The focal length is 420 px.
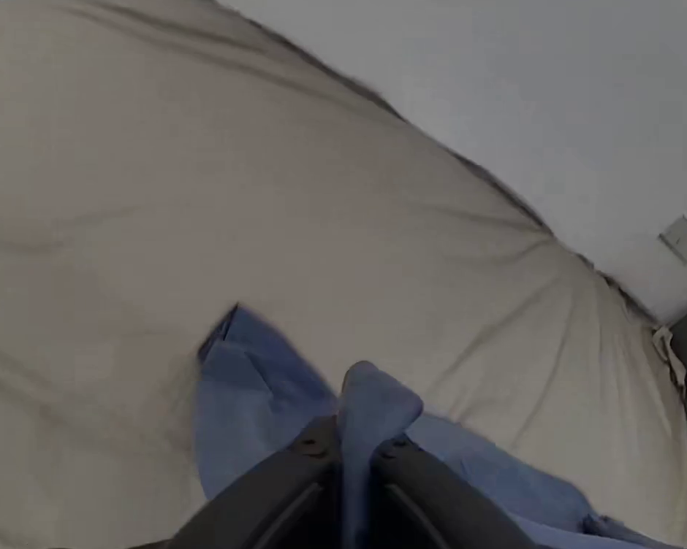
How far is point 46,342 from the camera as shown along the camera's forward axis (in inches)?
11.92

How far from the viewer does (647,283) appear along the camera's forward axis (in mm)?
1052

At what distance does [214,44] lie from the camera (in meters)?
0.739

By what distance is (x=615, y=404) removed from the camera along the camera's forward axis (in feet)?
2.283

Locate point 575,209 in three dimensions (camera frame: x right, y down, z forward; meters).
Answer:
(0.618, -0.164, 0.985)

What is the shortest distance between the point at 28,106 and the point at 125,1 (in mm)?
439

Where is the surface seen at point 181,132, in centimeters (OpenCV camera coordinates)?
(-23.4, -20.1, 54.5)

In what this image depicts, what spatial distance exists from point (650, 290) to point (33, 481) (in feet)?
4.766

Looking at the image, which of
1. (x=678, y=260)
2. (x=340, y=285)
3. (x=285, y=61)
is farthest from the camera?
(x=678, y=260)

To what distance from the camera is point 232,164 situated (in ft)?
1.831

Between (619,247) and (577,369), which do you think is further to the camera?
(619,247)

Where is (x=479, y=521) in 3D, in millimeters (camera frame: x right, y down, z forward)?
(24, 46, 65)

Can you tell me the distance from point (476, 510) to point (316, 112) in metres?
0.792

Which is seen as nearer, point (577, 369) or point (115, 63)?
point (115, 63)

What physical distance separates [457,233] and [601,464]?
49.6 cm

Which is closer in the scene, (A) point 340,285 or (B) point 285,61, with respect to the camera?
(A) point 340,285

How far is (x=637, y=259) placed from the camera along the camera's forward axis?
3.333ft

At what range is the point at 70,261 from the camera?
35.7cm

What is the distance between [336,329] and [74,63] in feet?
1.889

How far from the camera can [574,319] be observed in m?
0.806

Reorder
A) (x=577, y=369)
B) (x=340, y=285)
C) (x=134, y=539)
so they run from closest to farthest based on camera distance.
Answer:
(x=134, y=539)
(x=340, y=285)
(x=577, y=369)

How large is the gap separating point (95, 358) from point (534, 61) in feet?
3.168

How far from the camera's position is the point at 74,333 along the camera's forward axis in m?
0.322
